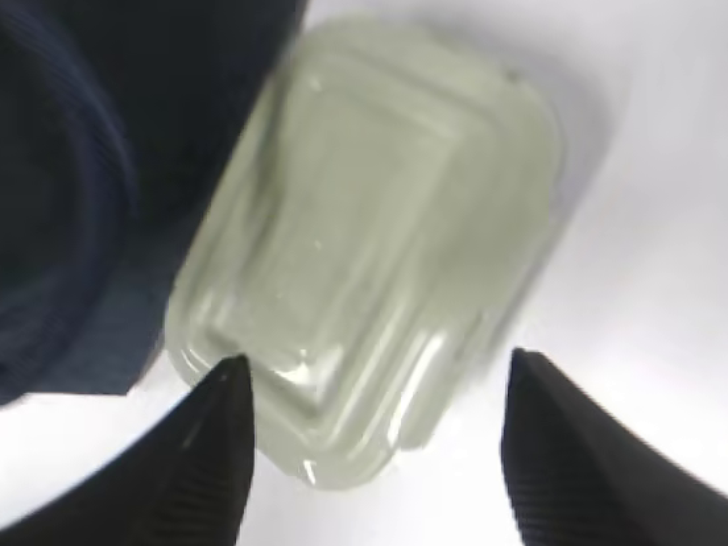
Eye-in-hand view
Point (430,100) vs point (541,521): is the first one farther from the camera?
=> Yes
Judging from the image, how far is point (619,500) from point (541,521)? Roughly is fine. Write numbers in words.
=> Three centimetres
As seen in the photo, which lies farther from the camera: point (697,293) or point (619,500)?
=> Point (697,293)
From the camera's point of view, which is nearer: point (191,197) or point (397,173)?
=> Point (397,173)
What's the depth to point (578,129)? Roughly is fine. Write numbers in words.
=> Twenty-four centimetres
